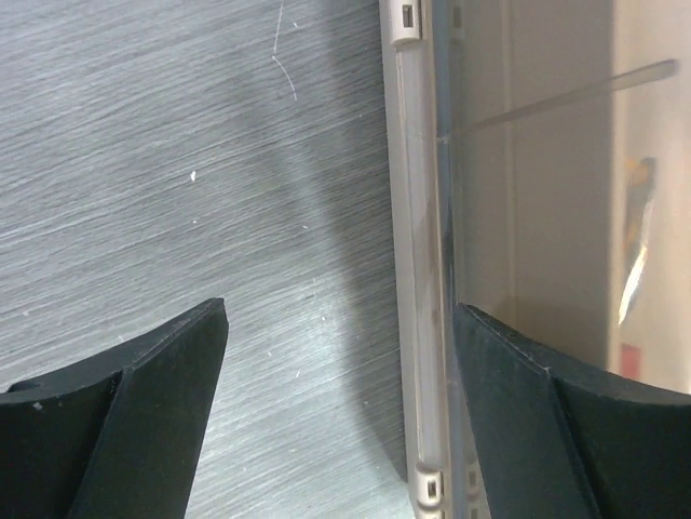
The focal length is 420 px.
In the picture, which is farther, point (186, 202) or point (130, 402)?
point (186, 202)

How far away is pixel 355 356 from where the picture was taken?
29.4cm

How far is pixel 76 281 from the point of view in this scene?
0.256 meters

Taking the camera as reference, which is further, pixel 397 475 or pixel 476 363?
pixel 397 475

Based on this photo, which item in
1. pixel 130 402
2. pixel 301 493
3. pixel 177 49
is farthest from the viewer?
pixel 301 493

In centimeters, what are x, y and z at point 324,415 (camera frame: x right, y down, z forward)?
(-1.5, 10.8, 29.7)

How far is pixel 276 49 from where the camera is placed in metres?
0.255

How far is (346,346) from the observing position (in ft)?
0.958

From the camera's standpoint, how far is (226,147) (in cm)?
25.9

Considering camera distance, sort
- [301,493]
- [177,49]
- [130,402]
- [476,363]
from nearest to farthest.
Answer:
[130,402] → [476,363] → [177,49] → [301,493]

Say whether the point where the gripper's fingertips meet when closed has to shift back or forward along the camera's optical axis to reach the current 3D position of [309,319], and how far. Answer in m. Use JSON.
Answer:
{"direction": "forward", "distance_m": 0.135}

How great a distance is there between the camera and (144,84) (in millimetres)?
246

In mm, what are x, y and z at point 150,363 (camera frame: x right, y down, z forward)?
(-42, 22, 90)

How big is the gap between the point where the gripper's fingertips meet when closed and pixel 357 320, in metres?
0.143

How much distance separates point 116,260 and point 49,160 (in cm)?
6.8

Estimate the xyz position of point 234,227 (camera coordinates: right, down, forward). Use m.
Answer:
(-0.070, -0.021, 0.267)

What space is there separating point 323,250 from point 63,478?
0.220 m

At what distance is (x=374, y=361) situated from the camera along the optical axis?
0.976 feet

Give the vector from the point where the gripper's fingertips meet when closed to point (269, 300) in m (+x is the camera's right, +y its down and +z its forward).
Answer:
(-0.048, 0.008, 0.129)

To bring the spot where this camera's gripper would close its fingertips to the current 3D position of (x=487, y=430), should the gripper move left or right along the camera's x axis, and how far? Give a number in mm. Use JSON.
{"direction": "right", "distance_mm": 41}

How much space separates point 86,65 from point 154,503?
245mm

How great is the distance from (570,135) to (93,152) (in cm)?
25.1

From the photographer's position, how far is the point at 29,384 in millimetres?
75

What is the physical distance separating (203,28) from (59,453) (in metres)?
0.251

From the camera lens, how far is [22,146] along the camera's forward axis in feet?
0.788

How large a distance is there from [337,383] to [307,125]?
17.3cm
